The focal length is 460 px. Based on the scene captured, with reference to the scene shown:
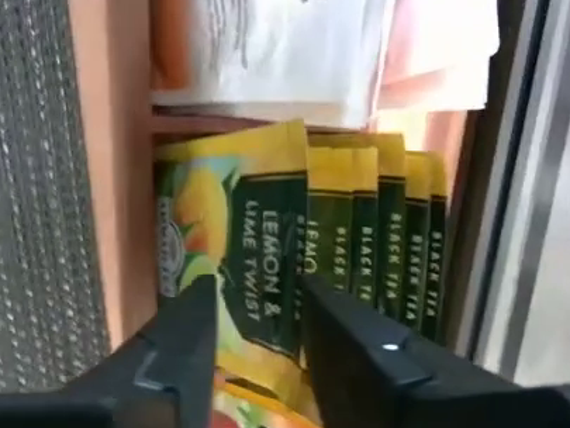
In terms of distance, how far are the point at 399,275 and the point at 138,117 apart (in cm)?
10.6

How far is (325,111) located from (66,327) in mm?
128

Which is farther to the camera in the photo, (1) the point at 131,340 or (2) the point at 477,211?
(2) the point at 477,211

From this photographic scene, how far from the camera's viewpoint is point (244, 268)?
122 millimetres

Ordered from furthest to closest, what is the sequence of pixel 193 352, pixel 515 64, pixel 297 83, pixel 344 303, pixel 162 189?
pixel 515 64
pixel 162 189
pixel 297 83
pixel 344 303
pixel 193 352

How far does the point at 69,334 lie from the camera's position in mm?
167

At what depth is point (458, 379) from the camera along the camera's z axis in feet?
0.213

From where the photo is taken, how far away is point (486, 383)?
0.064 metres

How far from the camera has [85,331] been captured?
0.556 ft

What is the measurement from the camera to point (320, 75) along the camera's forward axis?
111mm

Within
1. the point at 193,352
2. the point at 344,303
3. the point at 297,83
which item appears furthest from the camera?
the point at 297,83

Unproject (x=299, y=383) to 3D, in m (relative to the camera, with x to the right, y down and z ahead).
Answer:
(0.003, 0.043, 0.117)

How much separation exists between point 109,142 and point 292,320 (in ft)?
0.317

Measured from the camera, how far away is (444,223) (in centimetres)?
12.9

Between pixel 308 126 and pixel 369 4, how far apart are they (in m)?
0.030

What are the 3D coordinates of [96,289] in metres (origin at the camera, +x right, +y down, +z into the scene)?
(-0.073, 0.029, 0.169)

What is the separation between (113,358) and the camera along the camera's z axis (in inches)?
2.49

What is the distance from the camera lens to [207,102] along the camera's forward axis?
131 millimetres

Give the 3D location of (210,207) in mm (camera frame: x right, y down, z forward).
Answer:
(-21, -2, 127)

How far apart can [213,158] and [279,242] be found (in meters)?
0.031

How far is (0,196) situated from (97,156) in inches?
1.44

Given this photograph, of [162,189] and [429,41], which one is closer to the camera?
[429,41]

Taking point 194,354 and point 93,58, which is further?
point 93,58
